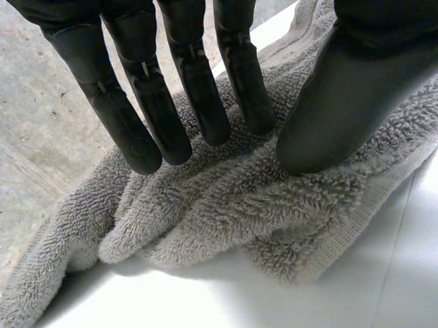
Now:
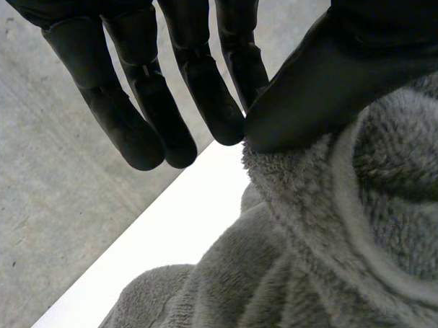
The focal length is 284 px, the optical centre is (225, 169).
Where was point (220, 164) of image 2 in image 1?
hidden
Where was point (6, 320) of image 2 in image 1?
out of view
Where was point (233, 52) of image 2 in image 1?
moved
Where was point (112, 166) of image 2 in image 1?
[40, 155]
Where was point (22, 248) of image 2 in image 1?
out of view
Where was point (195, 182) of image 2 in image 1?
hidden
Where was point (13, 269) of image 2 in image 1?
out of view
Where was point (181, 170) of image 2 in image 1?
hidden
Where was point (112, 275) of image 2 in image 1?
hidden
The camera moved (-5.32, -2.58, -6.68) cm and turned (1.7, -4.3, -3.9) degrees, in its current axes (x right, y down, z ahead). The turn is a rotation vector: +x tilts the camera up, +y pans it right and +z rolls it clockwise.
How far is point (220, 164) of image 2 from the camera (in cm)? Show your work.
Match in image 1: hidden, so can't triangulate
Estimated depth: about 54.1 cm
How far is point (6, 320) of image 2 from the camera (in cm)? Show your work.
Match in image 1: out of view, so can't triangulate
Estimated depth: about 47.8 cm
